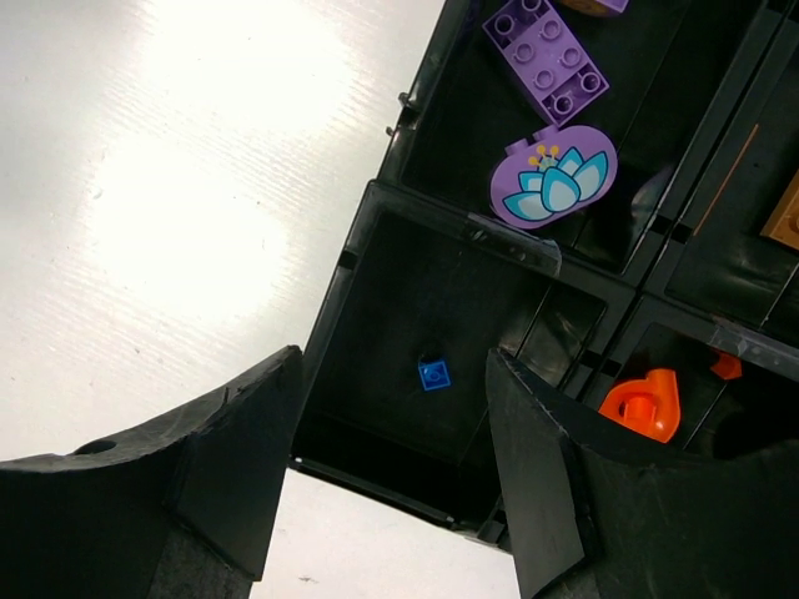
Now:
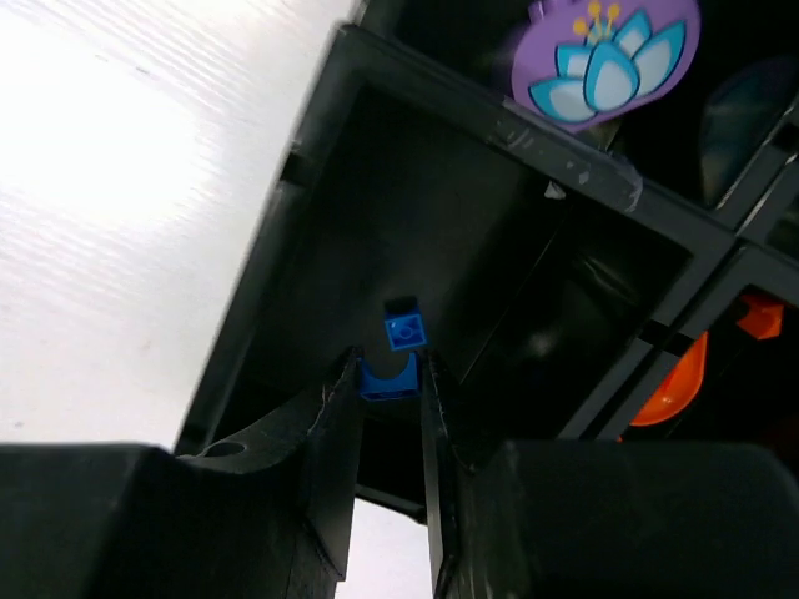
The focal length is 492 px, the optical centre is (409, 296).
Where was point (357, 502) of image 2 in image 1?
[403, 525]
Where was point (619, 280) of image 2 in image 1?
[573, 326]
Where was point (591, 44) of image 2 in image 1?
[542, 170]
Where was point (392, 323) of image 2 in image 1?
[424, 369]
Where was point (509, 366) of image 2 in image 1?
hidden
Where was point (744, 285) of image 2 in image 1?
[649, 323]
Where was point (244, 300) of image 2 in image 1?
[316, 339]
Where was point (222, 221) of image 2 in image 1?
[304, 297]
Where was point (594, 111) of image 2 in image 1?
[551, 212]
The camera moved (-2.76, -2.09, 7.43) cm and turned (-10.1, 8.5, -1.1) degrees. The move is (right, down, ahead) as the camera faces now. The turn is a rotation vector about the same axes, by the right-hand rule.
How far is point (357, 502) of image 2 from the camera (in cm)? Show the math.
In image 1: (403, 525)
Lens distortion: small
Corrected for the turn = (403, 525) rotated by (10.1, -8.5, 1.1) degrees = (328, 428)
Shift in y = 428 - 502 = -74 px
Pixels from centre = 428 - 296 = 132 px
Depth = (focal length * move down - pixels from centre * move ahead) / shift = (492 * (-2.09) - 132 * 7.43) / (-74) = (-1028.28 - 980.76) / (-74) = -2009.04 / (-74) = 27.1 cm
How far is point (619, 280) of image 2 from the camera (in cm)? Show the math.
In image 1: (573, 326)
Lens distortion: small
Corrected for the turn = (573, 326) rotated by (10.1, -8.5, 1.1) degrees = (496, 242)
Shift in x = 496 - 619 = -123 px
Pixels from centre = 496 - 409 = 87 px
Depth = (focal length * move right - pixels from centre * move ahead) / shift = (492 * (-2.76) - 87 * 7.43) / (-123) = (-1357.92 - 646.41) / (-123) = -2004.33 / (-123) = 16.3 cm
